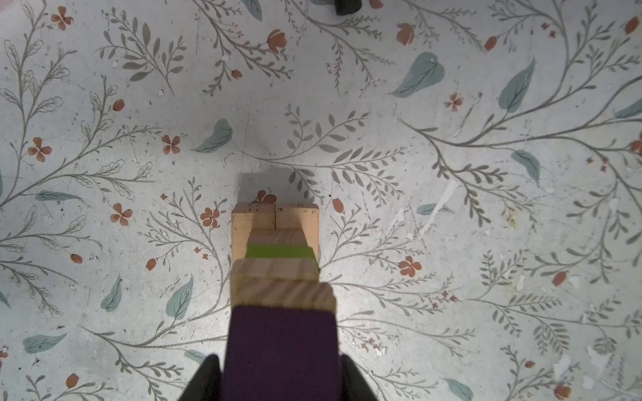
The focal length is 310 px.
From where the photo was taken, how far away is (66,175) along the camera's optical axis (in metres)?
0.176

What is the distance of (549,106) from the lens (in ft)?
0.700

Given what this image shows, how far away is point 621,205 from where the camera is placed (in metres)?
0.230

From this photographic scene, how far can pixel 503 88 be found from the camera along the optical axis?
20.7 cm

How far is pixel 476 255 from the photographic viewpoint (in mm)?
223

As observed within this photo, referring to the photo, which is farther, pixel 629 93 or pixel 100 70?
pixel 629 93

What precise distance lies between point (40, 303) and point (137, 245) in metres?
0.079

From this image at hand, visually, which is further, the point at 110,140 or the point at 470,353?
the point at 470,353

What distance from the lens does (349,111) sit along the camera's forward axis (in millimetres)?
196

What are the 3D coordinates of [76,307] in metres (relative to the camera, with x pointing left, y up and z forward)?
(0.167, -0.068, 0.189)

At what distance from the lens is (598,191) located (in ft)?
0.744

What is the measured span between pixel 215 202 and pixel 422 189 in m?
0.135

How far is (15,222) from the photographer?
6.91 inches

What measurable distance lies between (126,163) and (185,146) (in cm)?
4.0

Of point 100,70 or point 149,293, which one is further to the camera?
point 149,293

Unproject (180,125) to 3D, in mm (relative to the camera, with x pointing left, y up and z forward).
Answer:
(89, 44, 182)

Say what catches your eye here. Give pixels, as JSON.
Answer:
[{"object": "purple block", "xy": [279, 332]}]

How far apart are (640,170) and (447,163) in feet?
0.409
